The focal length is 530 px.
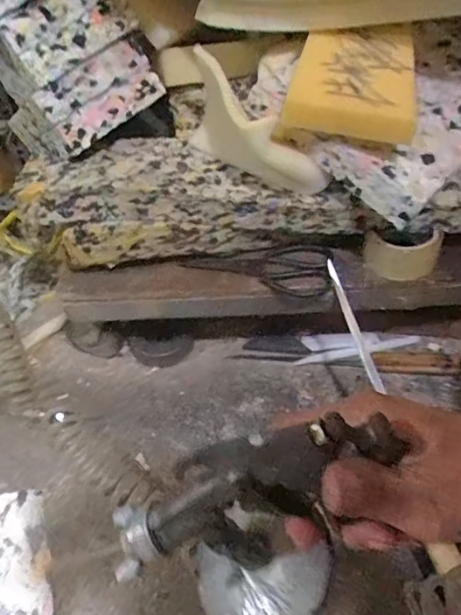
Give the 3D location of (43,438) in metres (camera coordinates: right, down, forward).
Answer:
(-0.276, 0.194, 0.778)

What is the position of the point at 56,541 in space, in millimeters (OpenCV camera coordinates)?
(-226, 304, 685)

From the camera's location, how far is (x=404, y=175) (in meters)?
0.633

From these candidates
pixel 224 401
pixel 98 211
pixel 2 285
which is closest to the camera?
pixel 98 211

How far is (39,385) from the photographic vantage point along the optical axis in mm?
839

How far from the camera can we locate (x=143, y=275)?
0.732 meters

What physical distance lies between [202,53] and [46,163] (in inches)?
10.28

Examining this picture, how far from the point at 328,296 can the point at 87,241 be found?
33.1 centimetres

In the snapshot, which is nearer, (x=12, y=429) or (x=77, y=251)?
(x=77, y=251)

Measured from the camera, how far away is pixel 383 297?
0.735m

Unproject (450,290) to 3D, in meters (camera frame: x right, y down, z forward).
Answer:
(0.303, -0.024, 0.729)

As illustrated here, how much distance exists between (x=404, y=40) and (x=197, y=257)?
0.387 m

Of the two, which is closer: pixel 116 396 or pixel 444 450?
pixel 444 450

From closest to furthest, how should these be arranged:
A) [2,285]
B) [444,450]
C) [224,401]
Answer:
[444,450]
[224,401]
[2,285]

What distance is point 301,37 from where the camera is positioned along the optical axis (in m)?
0.686

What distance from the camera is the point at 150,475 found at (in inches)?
29.25

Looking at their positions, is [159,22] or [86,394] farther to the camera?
[86,394]

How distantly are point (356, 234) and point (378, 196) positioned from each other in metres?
0.103

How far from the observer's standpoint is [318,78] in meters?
0.624

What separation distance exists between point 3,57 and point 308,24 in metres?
0.426

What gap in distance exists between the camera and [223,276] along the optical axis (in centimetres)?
72.8

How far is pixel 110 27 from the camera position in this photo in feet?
2.191

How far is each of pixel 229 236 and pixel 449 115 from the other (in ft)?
1.110
